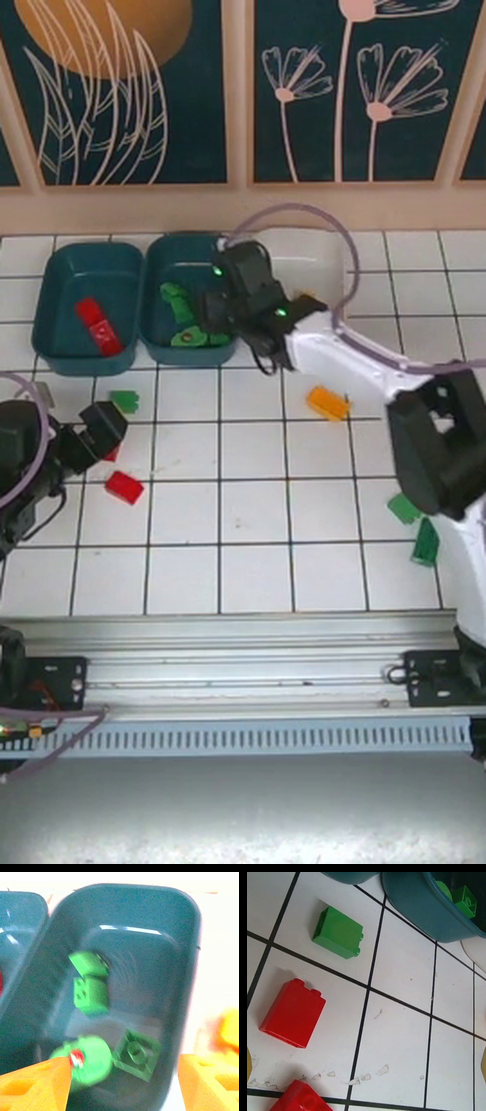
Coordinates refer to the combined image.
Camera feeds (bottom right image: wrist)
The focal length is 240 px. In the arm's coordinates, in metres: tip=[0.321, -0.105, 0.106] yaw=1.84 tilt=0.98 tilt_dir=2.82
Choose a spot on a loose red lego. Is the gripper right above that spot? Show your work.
Loose red lego: pixel (292, 1013)
Where the gripper would land: (276, 1049)
Error right in the image ≈ 0.003 m
Error up in the image ≈ 0.024 m
Image right, in the arm's axes = (cos(yaw), sin(yaw)) = (cos(1.84), sin(1.84)) = (-0.266, 0.964)
Image up, in the arm's axes = (-sin(yaw), cos(yaw)) = (-0.964, -0.266)
Move = error right · image right + error up · image up = 0.003 · (-0.266, 0.964) + 0.024 · (-0.964, -0.266) = (-0.024, -0.003) m
Goal = tip + move = (0.321, -0.105) + (-0.024, -0.003) = (0.297, -0.108) m
Length of the move = √((-0.024)² + (-0.003)²) = 0.024 m
Lined up (within 0.02 m)? 0.024 ≥ 0.02, so no
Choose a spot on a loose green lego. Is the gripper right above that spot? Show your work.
Loose green lego: pixel (338, 932)
Where the gripper would land: (276, 1049)
Error right in the image ≈ 0.037 m
Error up in the image ≈ 0.095 m
Image right, in the arm's axes = (cos(yaw), sin(yaw)) = (cos(1.84), sin(1.84)) = (-0.266, 0.964)
Image up, in the arm's axes = (-sin(yaw), cos(yaw)) = (-0.964, -0.266)
Move = error right · image right + error up · image up = 0.037 · (-0.266, 0.964) + 0.095 · (-0.964, -0.266) = (-0.101, 0.010) m
Goal = tip + move = (0.321, -0.105) + (-0.101, 0.010) = (0.220, -0.095) m
Length of the move = √((-0.101)² + 0.010²) = 0.101 m
Lined up (within 0.02 m)? 0.101 ≥ 0.02, so no
